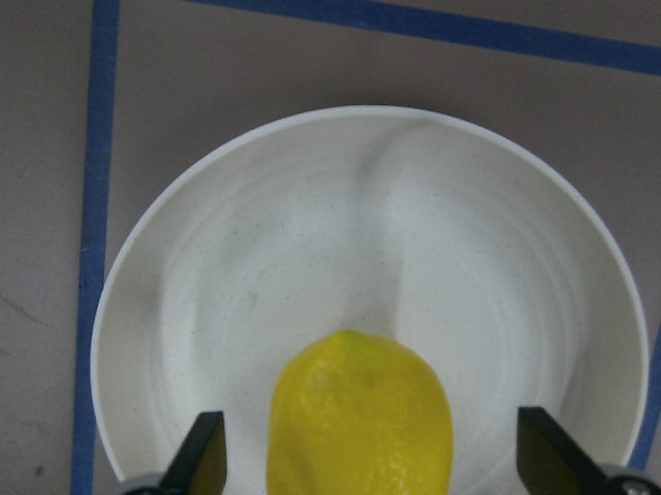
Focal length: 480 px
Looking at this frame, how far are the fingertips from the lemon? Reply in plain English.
Right now, the lemon is 26mm from the gripper tips.
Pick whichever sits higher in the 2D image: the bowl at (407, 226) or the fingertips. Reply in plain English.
The bowl at (407, 226) is higher in the 2D image.
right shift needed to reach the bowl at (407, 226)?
yes
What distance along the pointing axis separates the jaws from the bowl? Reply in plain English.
The axial distance from the jaws to the bowl is 30mm.
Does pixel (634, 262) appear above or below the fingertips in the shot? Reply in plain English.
In the shot, pixel (634, 262) is above the fingertips.
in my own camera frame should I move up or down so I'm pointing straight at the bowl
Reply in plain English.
In the camera picture, the jaws need to travel toward the bowl by going up.
